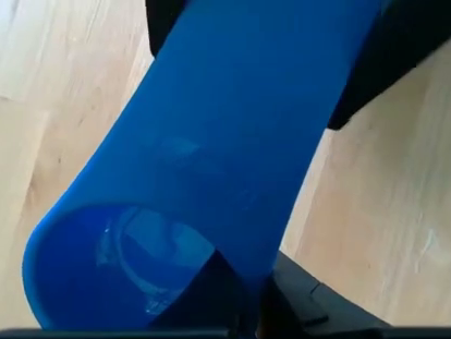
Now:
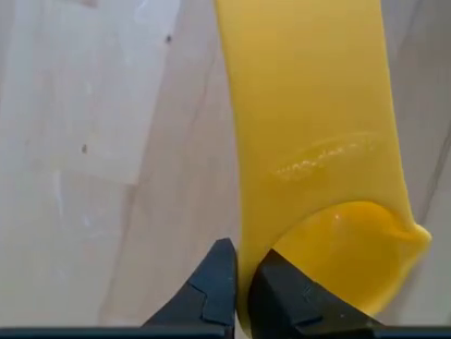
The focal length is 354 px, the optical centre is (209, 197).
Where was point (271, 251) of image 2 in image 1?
on the gripper
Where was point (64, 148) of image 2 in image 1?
out of view
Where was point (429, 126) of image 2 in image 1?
out of view
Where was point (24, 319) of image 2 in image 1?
out of view
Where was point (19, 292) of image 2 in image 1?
out of view
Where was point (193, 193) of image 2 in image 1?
out of view
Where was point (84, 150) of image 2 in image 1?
out of view
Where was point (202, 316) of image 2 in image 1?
on the gripper
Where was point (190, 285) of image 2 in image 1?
on the gripper
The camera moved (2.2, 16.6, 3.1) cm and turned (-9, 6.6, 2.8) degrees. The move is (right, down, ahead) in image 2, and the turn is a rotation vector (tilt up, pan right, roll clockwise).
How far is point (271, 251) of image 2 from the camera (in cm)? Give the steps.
Match in image 1: it moves with the camera, so can't triangulate
Depth by eye ≈ 9.2 cm
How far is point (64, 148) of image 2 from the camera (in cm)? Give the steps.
Match in image 1: out of view, so can't triangulate
Depth by eye ≈ 22.2 cm
